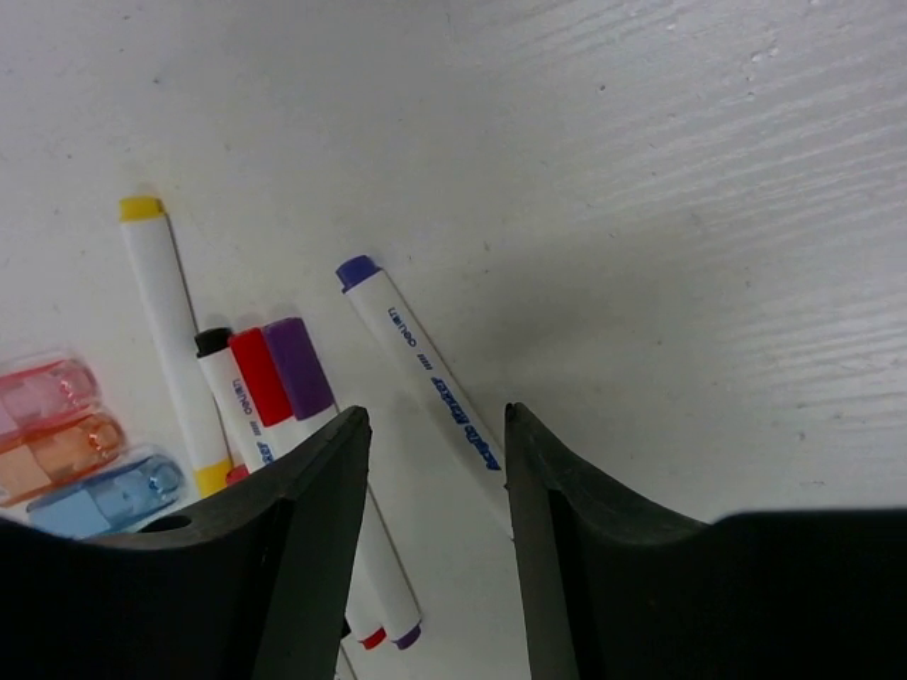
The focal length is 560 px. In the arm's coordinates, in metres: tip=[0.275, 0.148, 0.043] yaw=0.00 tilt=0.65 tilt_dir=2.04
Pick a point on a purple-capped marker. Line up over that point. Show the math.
Purple-capped marker: pixel (421, 363)
Spot straight below the gripper: (458, 392)
Offset right in the image ≈ -0.012 m
Offset up in the image ≈ 0.008 m
Image right, in the arm's axes = (cos(yaw), sin(yaw)) = (cos(0.00), sin(0.00)) = (1.000, 0.000)
Image up, in the arm's axes = (-sin(yaw), cos(yaw)) = (0.000, 1.000)
Move = offset right × image right + offset up × image up = -0.012 × (1.000, 0.000) + 0.008 × (0.000, 1.000) = (-0.012, 0.008) m
Target = tip + move = (0.275, 0.148) + (-0.012, 0.008) = (0.263, 0.156) m
Distance to move = √((-0.012)² + 0.008²) = 0.014 m
Lined up already (within 0.02 m)? 0.014 < 0.02, so yes
